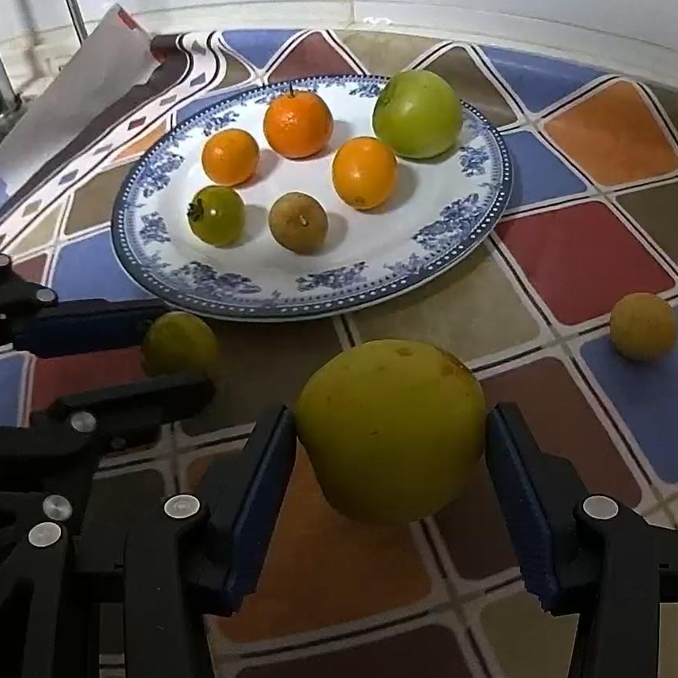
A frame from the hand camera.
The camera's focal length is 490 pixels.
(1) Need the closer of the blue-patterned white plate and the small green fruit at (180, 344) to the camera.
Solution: The small green fruit.
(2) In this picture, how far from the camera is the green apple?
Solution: Approx. 239 mm.
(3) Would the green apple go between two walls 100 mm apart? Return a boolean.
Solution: True
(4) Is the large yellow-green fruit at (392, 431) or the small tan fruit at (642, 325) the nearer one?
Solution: The large yellow-green fruit.
